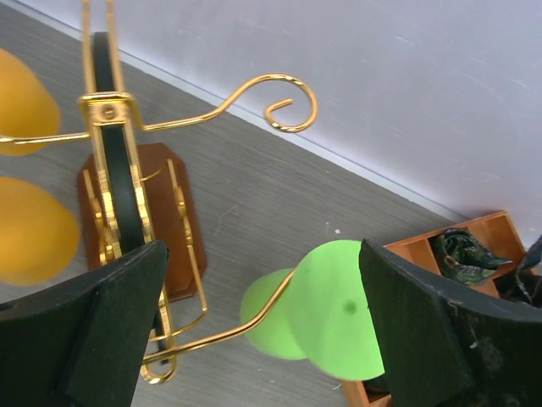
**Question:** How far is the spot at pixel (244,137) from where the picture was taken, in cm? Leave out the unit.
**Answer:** 50.9

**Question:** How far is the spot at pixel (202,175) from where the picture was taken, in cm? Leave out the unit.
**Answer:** 47.5

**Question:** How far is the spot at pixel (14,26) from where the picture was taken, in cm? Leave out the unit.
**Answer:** 47.4

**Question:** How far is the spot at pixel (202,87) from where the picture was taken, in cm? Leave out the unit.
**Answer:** 51.7

